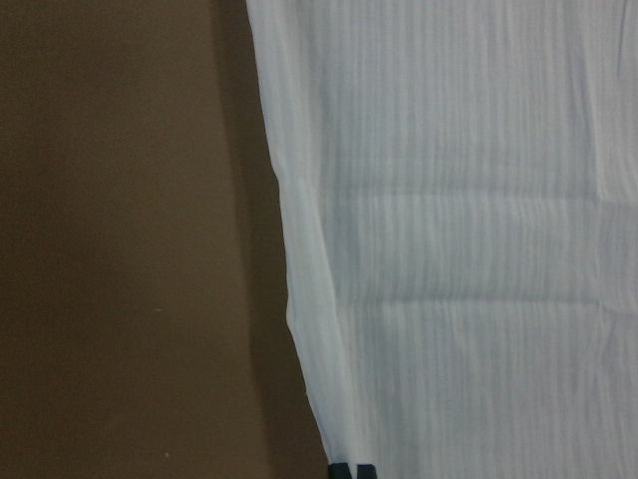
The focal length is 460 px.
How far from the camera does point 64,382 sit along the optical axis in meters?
0.164

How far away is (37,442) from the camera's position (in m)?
0.162

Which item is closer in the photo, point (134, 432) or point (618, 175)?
point (134, 432)

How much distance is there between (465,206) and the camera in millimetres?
183

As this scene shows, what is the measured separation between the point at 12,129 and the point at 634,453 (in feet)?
0.886

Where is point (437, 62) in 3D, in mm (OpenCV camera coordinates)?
(47, -71, 184)

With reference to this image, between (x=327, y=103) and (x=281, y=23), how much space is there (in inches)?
1.38

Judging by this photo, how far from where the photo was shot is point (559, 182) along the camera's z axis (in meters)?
0.188

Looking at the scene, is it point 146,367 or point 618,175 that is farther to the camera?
point 618,175

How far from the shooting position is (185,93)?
0.174 meters

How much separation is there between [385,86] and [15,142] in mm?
138

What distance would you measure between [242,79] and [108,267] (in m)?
0.086

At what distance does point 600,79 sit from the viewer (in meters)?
0.191

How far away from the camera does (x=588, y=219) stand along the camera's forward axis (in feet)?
0.617

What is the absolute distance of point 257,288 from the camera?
0.174 m

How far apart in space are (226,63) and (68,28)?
5.9cm

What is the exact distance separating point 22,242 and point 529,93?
202 mm

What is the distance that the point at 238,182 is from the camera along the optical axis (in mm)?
175

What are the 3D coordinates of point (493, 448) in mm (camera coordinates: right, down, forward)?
(68, 80, 180)

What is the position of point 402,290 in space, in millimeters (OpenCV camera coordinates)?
(32, 19, 178)
